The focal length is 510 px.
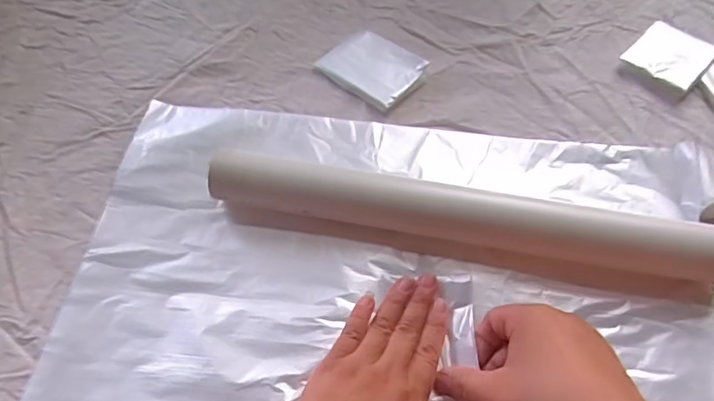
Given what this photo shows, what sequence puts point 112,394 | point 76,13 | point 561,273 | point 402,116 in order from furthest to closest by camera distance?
point 76,13 → point 402,116 → point 561,273 → point 112,394

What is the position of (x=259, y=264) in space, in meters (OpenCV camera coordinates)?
(-0.070, 0.046, 0.369)

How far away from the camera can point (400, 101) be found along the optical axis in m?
0.456

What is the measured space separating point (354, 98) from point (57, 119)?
257 mm

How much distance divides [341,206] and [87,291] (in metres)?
0.186

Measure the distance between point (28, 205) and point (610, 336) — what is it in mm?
438

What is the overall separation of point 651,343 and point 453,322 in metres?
0.130

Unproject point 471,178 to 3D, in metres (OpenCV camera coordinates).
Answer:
(0.090, -0.017, 0.403)

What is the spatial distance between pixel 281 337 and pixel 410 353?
8.5cm

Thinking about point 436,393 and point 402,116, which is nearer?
point 436,393

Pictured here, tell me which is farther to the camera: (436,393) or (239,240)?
(239,240)

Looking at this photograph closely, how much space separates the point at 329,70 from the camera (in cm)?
47.1

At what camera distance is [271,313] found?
34.8 centimetres

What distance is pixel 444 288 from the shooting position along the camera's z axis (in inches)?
13.77

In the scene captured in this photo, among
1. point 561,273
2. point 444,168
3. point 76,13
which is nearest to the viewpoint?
point 561,273

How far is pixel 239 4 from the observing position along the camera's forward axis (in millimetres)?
527

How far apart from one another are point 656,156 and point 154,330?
0.393m

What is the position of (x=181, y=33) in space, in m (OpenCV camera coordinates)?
(-0.172, -0.164, 0.503)

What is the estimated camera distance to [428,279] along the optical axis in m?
0.351

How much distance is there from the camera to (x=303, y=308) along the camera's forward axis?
348 mm

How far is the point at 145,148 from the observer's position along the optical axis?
0.410 meters

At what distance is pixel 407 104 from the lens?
0.457 metres

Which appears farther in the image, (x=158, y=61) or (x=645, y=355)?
(x=158, y=61)
